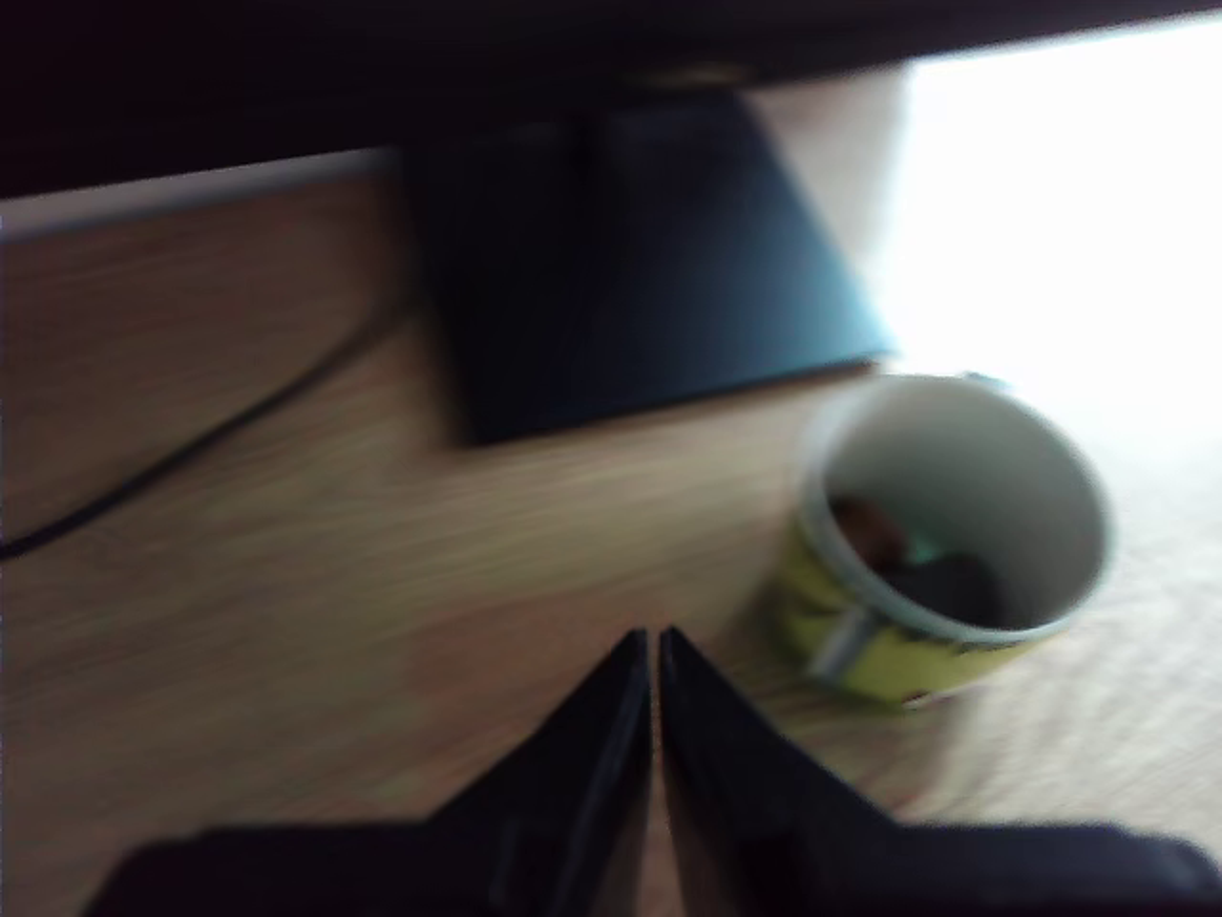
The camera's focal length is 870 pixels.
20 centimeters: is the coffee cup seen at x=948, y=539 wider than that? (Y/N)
N

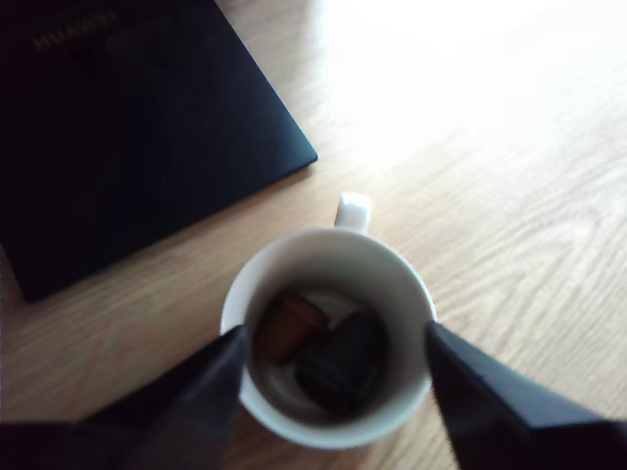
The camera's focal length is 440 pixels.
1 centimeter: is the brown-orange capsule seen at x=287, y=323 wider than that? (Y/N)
Y

